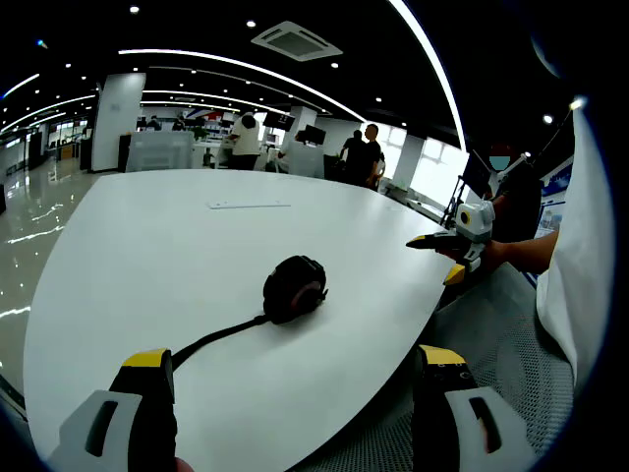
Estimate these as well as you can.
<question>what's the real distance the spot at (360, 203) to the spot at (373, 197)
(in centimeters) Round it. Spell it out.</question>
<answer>forty-six centimetres</answer>
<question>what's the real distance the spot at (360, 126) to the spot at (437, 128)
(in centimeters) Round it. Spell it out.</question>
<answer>two hundred sixty-three centimetres</answer>
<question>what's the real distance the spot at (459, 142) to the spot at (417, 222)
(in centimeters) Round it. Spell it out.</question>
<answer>four hundred ninety-eight centimetres</answer>
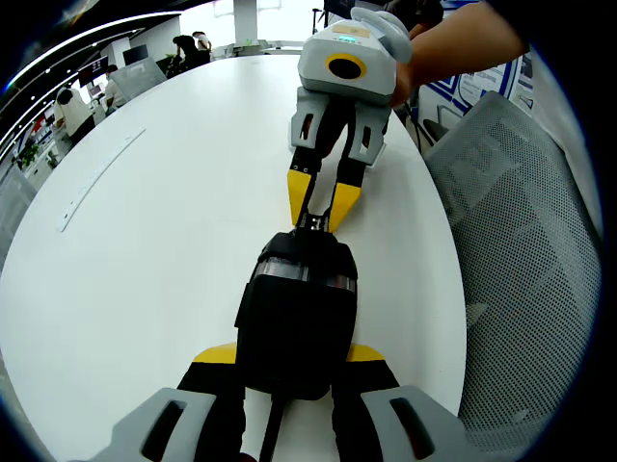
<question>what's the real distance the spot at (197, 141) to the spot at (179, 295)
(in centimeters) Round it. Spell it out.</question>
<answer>twenty-five centimetres</answer>
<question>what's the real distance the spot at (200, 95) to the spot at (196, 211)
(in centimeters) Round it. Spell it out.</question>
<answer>forty-nine centimetres</answer>
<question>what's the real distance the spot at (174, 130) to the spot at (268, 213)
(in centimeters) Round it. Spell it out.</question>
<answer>thirty-one centimetres</answer>
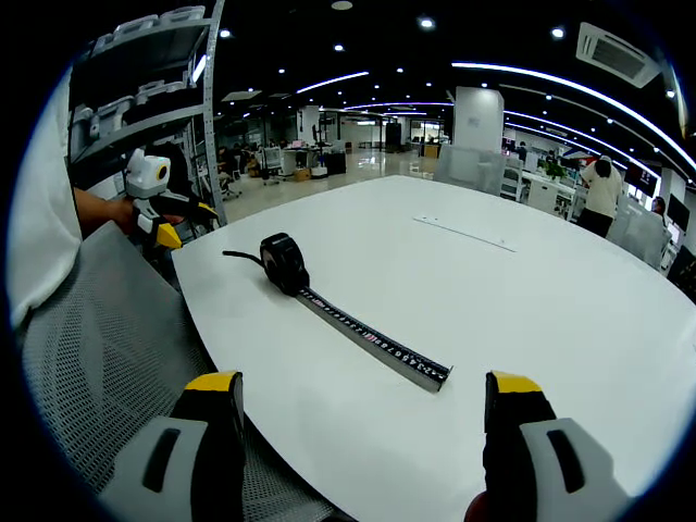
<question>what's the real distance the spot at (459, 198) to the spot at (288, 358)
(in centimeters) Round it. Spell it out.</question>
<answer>eighty-seven centimetres</answer>
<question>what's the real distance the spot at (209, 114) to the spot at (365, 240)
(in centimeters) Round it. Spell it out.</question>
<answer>ninety-nine centimetres</answer>
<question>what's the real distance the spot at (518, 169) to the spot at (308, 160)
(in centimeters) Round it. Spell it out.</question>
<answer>four hundred eighteen centimetres</answer>
